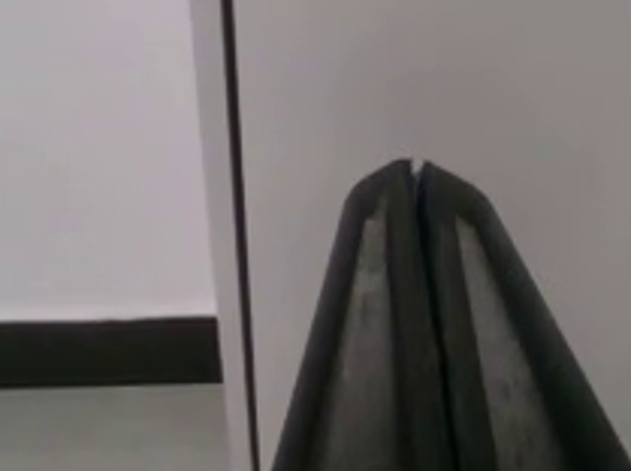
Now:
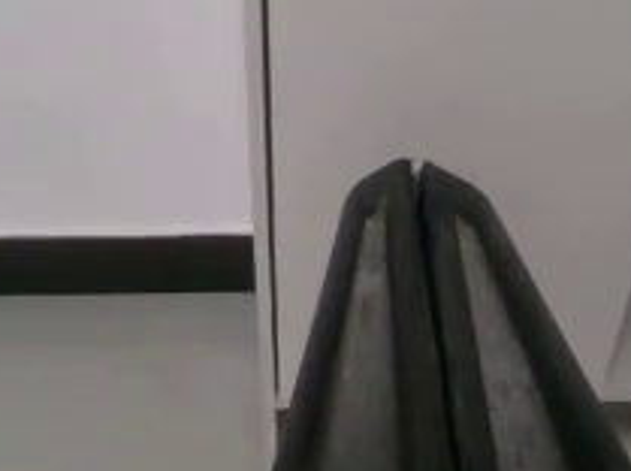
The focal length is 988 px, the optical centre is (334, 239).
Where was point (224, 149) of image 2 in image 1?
[191, 214]
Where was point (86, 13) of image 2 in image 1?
out of view
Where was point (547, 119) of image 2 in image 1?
out of view
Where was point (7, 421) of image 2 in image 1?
out of view
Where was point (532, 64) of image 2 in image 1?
out of view
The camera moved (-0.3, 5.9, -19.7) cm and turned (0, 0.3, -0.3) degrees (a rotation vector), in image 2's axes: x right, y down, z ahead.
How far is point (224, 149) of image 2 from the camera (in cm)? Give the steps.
Match in image 1: (191, 214)
Lens distortion: small
With the camera's turn undone = (191, 214) rotated by (0, -0.3, 0.3) degrees = (186, 213)
Shift in y = 213 - 149 = 64 px
Pixels from centre = 213 - 239 = -26 px
Depth = (focal length * move down - pixels from centre * move ahead) / shift = (988 * 5.9 - (-26) * (-19.7)) / 64 = (5829.2 - 512.2) / 64 = 5317 / 64 = 83.1 cm
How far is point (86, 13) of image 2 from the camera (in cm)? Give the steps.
Match in image 1: out of view, so can't triangulate
Depth ≈ 74.7 cm
